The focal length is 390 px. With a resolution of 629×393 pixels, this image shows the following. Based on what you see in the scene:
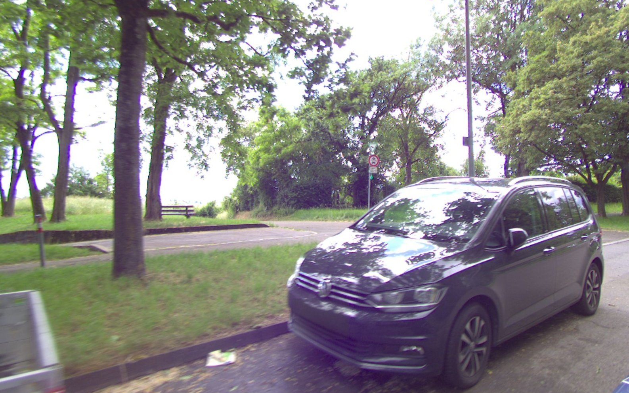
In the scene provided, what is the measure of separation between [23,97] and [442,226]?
24208 millimetres

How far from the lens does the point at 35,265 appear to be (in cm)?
755

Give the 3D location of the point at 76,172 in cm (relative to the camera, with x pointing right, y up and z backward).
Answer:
(-3364, 321, -5601)

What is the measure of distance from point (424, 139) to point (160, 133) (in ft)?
74.9

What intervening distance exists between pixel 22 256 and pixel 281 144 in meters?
22.9

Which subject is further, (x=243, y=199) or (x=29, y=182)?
(x=243, y=199)

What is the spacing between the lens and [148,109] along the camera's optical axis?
17307 millimetres

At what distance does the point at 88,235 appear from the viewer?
16006mm

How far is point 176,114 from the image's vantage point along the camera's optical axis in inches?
634

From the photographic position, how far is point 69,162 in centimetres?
5598

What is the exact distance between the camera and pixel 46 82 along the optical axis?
60.8 ft

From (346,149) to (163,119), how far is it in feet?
44.7

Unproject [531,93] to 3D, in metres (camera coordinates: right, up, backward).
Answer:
(9.47, 4.34, -16.98)

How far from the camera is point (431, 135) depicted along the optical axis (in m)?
35.1

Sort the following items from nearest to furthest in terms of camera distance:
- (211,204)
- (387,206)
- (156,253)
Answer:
1. (387,206)
2. (156,253)
3. (211,204)

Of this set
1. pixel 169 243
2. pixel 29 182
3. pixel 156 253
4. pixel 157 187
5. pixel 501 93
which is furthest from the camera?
pixel 501 93

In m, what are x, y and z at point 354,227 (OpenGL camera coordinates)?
(0.44, -0.33, -4.38)

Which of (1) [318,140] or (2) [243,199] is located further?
(2) [243,199]

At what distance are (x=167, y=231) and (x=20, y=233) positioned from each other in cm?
720

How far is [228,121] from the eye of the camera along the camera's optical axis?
18.0m

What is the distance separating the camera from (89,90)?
2379 centimetres

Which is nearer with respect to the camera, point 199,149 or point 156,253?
point 156,253

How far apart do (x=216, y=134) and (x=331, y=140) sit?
12231 mm
